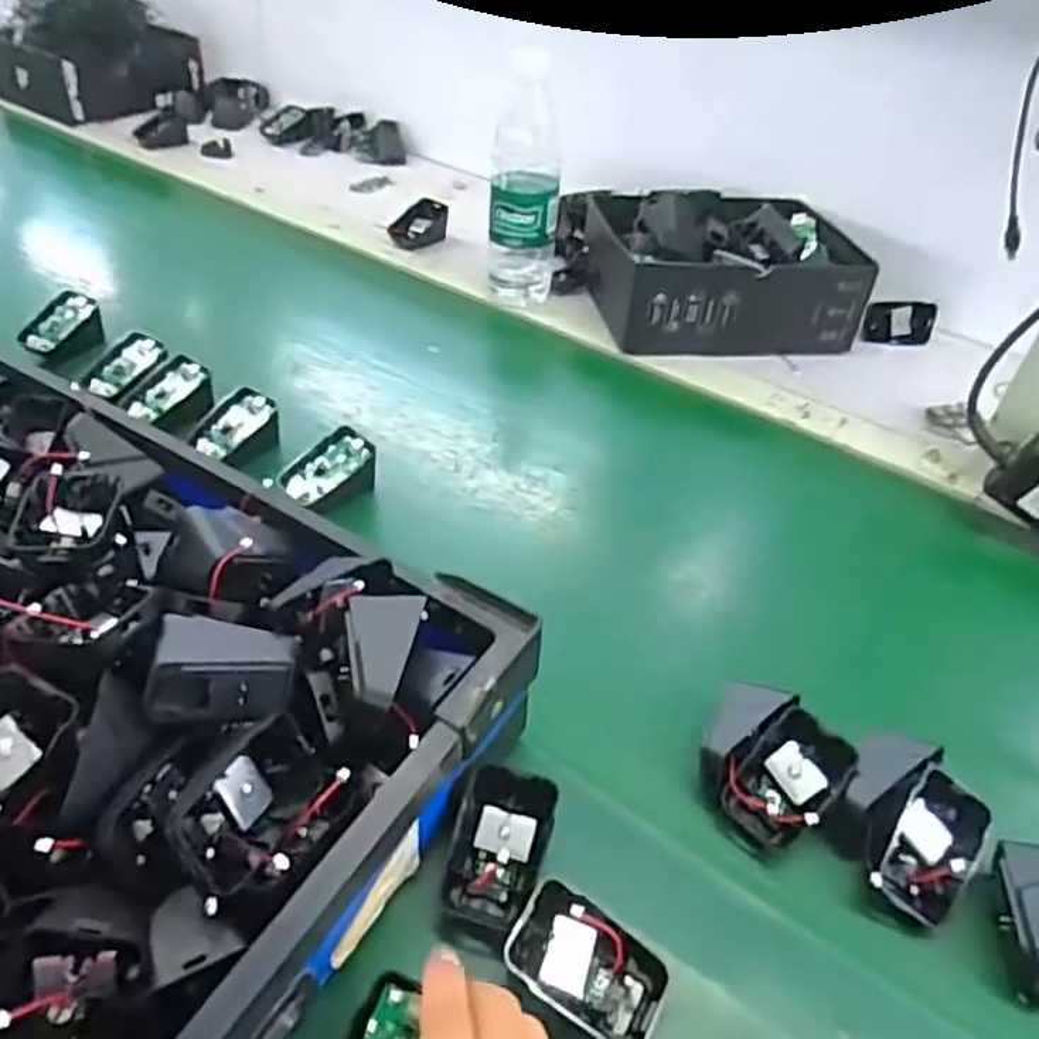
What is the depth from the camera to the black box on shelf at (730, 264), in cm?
82.1
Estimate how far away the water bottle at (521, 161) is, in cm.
78.0
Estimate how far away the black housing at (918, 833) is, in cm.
41.9
